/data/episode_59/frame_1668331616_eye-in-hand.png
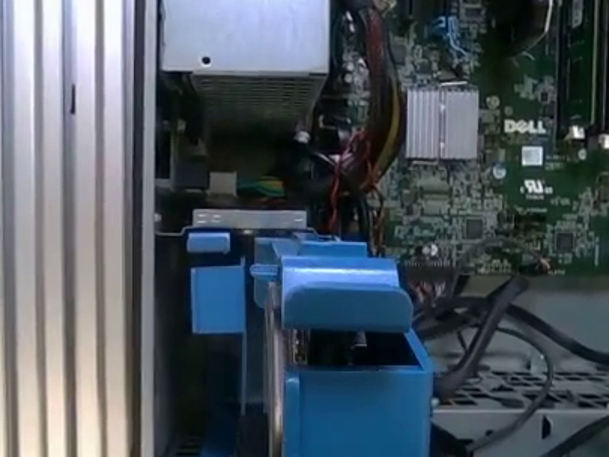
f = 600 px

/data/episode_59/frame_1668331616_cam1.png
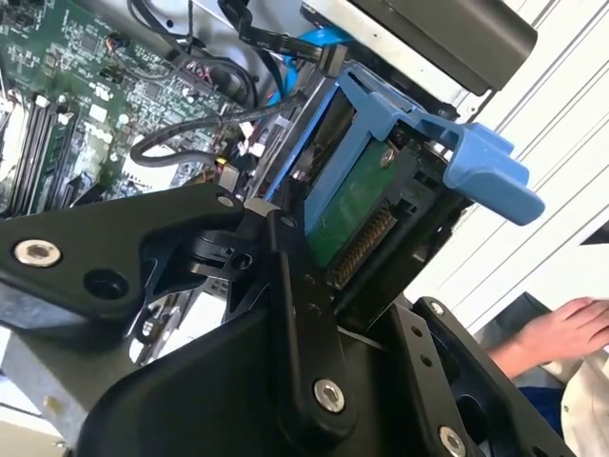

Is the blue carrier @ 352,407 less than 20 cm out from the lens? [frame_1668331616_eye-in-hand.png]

Yes

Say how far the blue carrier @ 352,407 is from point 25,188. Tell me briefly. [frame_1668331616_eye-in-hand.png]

Somewhere around 33.6 cm.

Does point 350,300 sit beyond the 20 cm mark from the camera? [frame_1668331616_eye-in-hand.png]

No

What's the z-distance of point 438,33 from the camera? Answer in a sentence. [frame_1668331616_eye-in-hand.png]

The depth is 37.2 cm.

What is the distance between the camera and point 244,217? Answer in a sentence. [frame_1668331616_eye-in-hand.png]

It's 22.8 cm away.

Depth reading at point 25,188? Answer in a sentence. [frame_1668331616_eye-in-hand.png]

The camera is 36.6 cm from point 25,188.

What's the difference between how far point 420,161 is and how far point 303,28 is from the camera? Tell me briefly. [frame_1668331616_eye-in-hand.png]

Looks like 14.8 cm.

